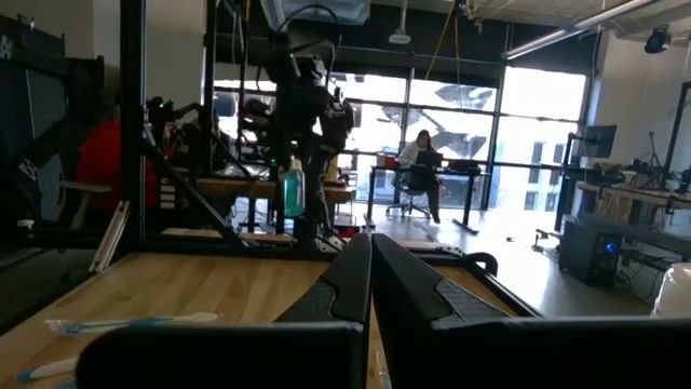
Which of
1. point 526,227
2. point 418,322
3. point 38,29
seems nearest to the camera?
point 418,322

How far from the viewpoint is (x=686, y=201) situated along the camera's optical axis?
2497 mm

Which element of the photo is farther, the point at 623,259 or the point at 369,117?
the point at 369,117

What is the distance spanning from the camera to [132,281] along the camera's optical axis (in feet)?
1.924

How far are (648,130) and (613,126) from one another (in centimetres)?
115.5

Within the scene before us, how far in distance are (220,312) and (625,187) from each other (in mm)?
3734

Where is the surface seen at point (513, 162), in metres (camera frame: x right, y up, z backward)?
(2.279, 0.379, -4.682)

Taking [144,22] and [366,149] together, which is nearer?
[144,22]

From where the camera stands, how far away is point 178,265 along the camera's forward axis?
2.217 ft

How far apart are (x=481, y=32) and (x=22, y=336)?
16.465ft

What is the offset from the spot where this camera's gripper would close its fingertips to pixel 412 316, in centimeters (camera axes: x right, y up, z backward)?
(0.3, -0.6, 4.2)

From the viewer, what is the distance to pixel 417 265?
8.1 cm

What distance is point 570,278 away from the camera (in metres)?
2.957

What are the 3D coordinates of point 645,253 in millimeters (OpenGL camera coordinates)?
(2530, -524, -2905)

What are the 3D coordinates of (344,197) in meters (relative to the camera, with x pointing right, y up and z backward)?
(0.008, -0.031, -1.731)

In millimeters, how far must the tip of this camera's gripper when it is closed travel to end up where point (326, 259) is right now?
669

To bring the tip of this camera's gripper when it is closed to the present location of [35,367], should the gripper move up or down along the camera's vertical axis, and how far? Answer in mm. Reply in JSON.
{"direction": "down", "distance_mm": 169}

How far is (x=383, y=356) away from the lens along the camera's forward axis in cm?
44.6

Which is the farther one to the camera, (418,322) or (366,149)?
(366,149)

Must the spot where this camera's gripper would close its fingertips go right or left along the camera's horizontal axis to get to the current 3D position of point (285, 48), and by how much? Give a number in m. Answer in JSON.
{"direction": "left", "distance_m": 0.105}

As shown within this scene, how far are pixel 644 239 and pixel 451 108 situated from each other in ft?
8.333

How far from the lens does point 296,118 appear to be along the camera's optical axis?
0.589 metres

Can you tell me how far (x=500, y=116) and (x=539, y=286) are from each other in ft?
8.573

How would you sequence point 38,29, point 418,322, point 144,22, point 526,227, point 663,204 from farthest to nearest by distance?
point 526,227
point 38,29
point 663,204
point 144,22
point 418,322

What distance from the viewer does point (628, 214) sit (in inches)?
123.41

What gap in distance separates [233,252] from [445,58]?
4433mm

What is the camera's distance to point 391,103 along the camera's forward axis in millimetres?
4587
